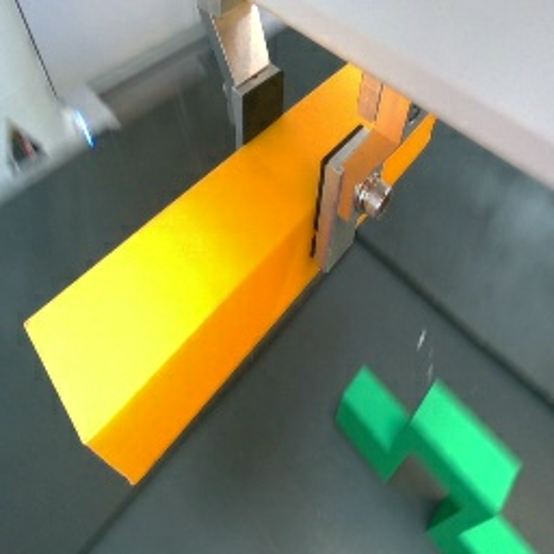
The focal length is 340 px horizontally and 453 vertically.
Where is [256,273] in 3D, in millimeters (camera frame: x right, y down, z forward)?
(-5, -2, 120)

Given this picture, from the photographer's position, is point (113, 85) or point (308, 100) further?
point (113, 85)

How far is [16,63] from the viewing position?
12.49 inches

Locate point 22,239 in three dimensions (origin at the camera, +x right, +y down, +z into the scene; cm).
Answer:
(-18.2, -2.2, 24.7)

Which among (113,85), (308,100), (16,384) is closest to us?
(308,100)

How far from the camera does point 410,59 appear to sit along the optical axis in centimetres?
6.0

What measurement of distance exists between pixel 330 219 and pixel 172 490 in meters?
0.260

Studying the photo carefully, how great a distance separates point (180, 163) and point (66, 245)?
0.358 ft

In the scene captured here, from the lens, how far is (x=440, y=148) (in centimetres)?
36.3

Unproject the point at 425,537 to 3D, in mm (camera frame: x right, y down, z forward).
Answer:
(130, 163, 283)

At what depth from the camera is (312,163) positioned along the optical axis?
0.144 metres

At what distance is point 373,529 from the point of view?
28.6cm

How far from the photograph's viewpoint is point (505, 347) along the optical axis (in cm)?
35.0

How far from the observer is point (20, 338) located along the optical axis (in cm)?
24.7

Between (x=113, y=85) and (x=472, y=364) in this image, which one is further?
(x=113, y=85)

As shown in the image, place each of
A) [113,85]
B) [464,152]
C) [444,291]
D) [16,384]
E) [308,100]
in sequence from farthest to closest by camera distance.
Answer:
[113,85], [444,291], [464,152], [16,384], [308,100]

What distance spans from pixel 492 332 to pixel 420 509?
0.538ft

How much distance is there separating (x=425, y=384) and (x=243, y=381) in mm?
187

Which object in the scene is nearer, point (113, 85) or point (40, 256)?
point (40, 256)

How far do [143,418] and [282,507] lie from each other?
22.5cm

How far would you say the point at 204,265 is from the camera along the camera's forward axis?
119 mm

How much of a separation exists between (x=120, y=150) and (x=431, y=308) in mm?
347

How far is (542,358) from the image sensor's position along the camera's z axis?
0.334m
